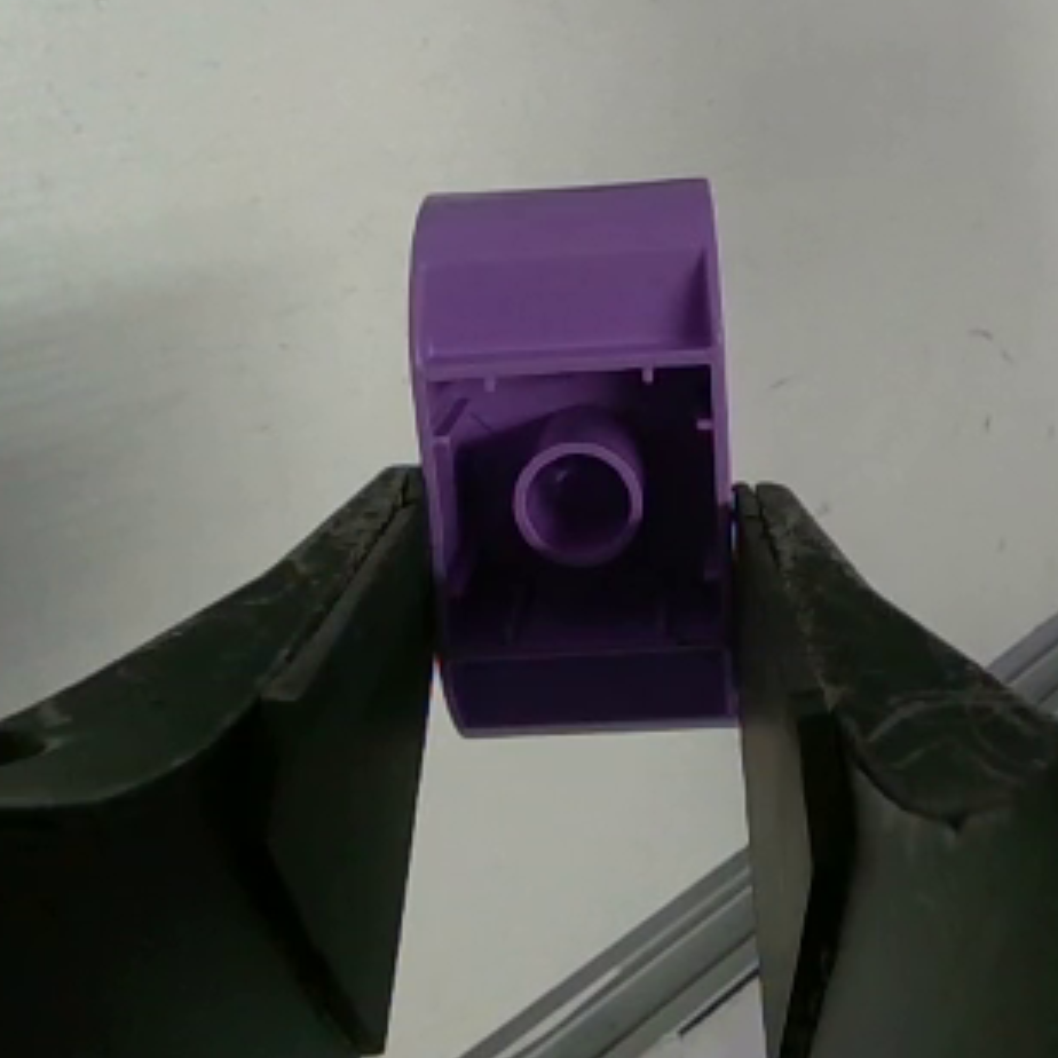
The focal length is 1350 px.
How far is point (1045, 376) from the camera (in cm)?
54.1
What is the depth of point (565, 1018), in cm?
40.6
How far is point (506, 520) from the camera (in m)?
0.146
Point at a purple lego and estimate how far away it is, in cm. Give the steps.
Pixel: (568, 310)
Edges: (557, 189), (591, 727)
Size in the image = sqrt((591 - 557)^2 + (727 - 189)^2) = 539 px
Actual size: about 5.7 cm
Depth = focal length * actual size / size in the image = 1350 * 5.7 / 539 = 14.3 cm
